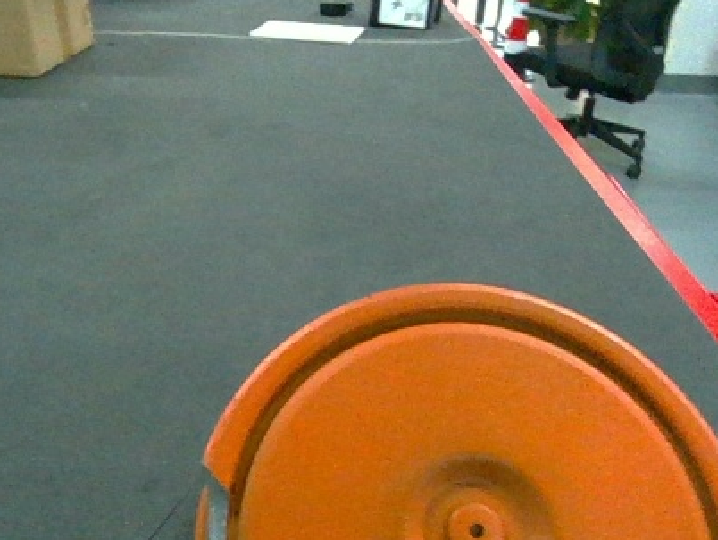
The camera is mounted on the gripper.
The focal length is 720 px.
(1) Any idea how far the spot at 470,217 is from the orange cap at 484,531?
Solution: about 0.704 m
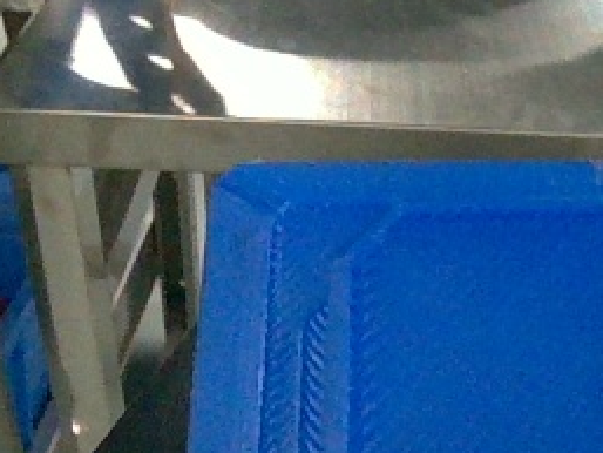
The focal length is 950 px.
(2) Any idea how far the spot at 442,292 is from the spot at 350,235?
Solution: about 0.008 m
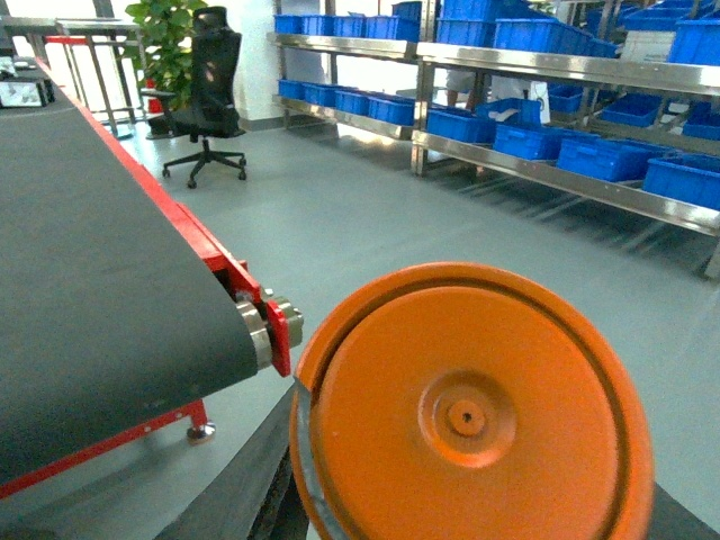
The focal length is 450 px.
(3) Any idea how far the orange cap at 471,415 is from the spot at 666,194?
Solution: about 2.529 m
